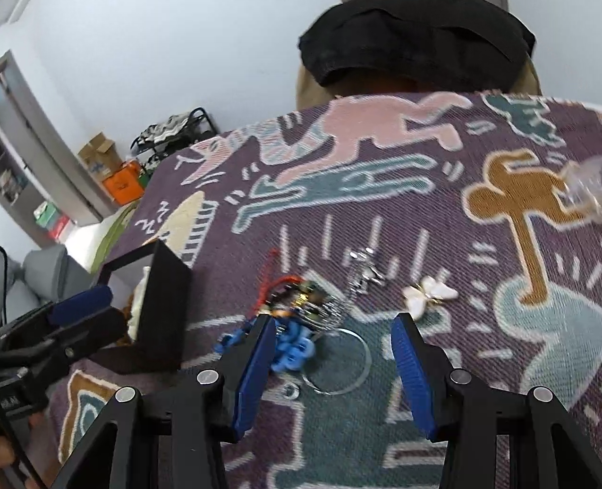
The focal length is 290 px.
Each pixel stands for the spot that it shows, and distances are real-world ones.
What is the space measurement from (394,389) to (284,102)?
178.3cm

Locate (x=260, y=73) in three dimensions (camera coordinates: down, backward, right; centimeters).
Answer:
(-101.1, -150.7, -26.5)

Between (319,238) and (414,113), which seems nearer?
(319,238)

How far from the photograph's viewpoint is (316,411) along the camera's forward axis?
0.584 ft

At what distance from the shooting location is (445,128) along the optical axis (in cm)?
32.0

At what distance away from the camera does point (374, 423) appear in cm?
16.0

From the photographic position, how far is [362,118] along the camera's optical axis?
1.209ft

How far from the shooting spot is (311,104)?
0.557 meters

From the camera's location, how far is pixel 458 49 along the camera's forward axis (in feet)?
1.264

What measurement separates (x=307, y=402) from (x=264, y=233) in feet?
0.588

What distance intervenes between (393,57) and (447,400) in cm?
58.5

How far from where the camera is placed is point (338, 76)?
0.500 metres

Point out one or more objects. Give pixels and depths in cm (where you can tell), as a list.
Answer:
- thin wire ring (337, 361)
- box (158, 300): 24.2 cm

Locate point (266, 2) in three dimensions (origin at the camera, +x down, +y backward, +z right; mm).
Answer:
(-1284, -1147, -231)

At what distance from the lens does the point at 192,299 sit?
11.28 inches

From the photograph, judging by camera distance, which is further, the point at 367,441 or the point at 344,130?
the point at 344,130

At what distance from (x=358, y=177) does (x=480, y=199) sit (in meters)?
0.136

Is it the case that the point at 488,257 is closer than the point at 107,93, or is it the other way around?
the point at 488,257
